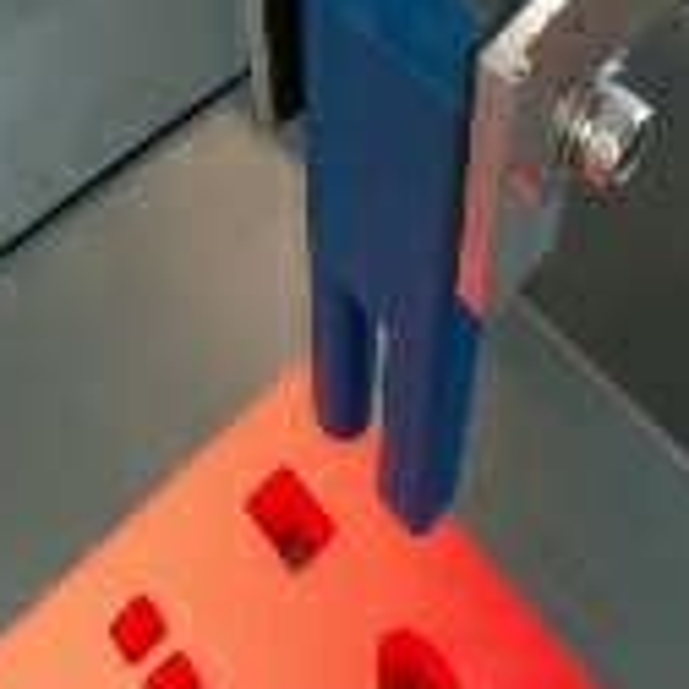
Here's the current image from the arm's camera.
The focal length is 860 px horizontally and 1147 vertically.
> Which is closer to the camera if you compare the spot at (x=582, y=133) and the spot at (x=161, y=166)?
spot at (x=582, y=133)
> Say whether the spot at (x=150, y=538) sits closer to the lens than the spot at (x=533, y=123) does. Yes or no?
no
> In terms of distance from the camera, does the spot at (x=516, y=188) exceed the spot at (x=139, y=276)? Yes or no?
no
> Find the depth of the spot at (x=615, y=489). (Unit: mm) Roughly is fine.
422
